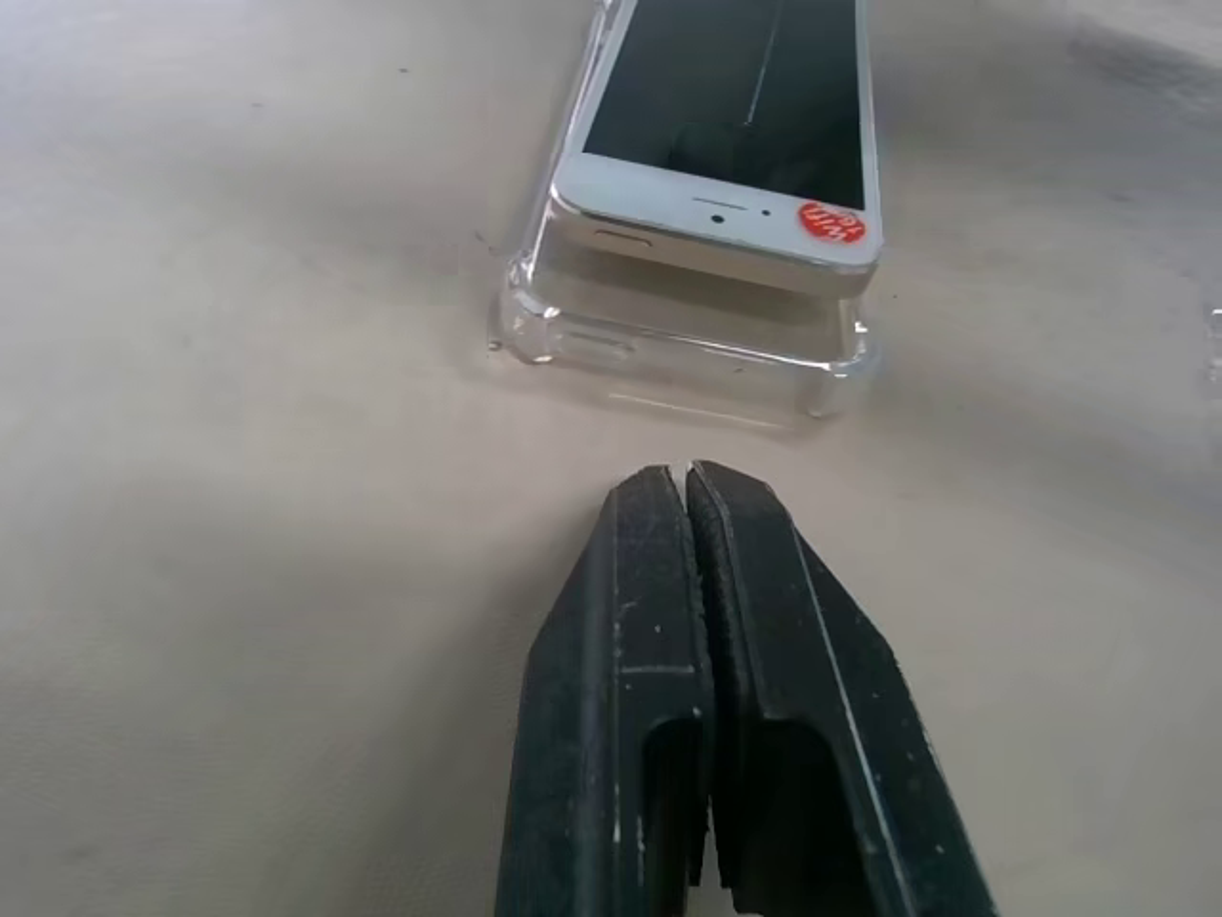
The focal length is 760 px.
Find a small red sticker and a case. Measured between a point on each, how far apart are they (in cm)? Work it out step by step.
Small red sticker: at (829, 224), depth ≈ 11.4 cm
Case: at (673, 335), depth ≈ 11.5 cm
Difference in the image plane ≈ 2.9 cm
Depth difference = 11.5 - 11.4 = 0.1 cm
Total distance = √(difference in the image plane² + depth difference²) = √(2.9² + 0.1²) = 2.9 cm
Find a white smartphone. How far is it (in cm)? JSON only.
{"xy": [718, 153], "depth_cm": 12.3}
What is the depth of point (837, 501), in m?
0.110
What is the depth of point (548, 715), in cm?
6.0
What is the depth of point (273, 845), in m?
0.076
